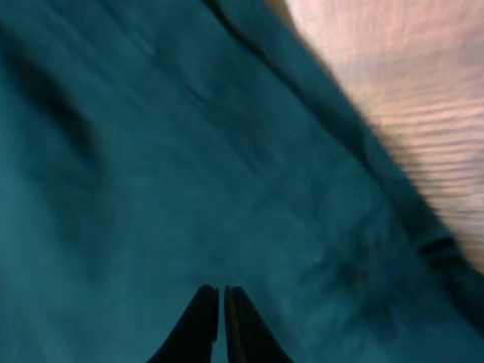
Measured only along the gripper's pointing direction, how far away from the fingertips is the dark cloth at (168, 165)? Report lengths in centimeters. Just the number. 7.8
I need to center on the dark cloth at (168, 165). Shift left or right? left
